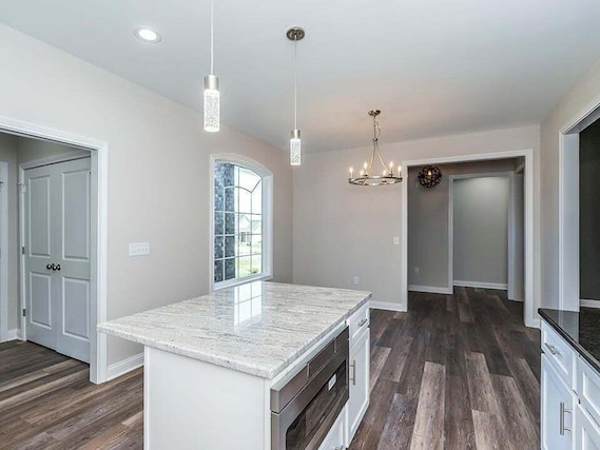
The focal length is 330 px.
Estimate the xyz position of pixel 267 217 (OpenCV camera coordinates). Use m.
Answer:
(-0.54, -0.12, 5.31)

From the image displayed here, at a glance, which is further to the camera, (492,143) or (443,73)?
(492,143)

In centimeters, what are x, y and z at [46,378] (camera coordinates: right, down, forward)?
(-225, 137, 280)

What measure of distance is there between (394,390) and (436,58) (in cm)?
270

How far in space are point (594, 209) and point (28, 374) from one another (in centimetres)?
676

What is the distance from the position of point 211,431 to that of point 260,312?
63cm

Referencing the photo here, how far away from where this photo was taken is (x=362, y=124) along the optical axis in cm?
423

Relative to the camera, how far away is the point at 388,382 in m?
2.86

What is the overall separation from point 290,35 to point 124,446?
2862 mm

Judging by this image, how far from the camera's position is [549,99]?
3.49 metres

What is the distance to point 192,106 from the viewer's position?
11.6 feet

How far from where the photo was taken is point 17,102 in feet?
7.18

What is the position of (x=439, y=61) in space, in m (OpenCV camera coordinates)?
(1.11, -1.31, 2.65)

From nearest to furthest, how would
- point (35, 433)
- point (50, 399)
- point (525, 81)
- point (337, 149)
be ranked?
1. point (35, 433)
2. point (50, 399)
3. point (525, 81)
4. point (337, 149)

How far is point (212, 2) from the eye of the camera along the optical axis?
1.91 metres

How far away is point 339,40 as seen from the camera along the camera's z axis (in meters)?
2.32

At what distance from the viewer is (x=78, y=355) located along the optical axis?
319 centimetres

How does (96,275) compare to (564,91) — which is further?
(564,91)

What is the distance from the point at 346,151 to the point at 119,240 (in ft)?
12.6

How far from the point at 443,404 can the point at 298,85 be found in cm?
293

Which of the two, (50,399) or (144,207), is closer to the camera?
(50,399)

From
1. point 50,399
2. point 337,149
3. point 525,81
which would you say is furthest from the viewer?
point 337,149

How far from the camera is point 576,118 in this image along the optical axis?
3062 mm
